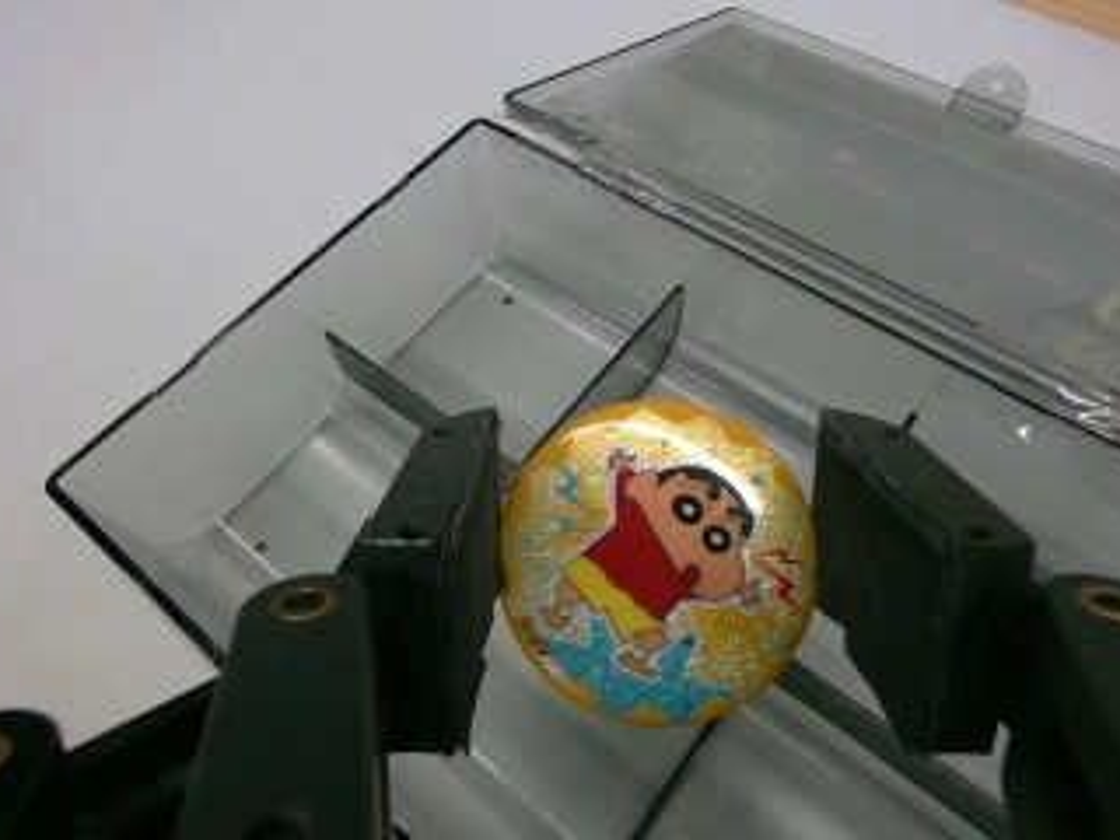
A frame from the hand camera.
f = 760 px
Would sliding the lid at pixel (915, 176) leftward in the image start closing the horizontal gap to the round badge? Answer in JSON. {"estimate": "yes"}
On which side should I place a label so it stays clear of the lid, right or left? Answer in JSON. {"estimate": "left"}
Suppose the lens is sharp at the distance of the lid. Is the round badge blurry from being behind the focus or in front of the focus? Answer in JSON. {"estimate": "in front of the focus"}
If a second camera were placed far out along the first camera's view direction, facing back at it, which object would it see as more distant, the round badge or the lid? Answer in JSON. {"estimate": "the round badge"}
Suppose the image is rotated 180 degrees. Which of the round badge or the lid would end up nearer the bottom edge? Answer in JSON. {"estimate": "the lid"}
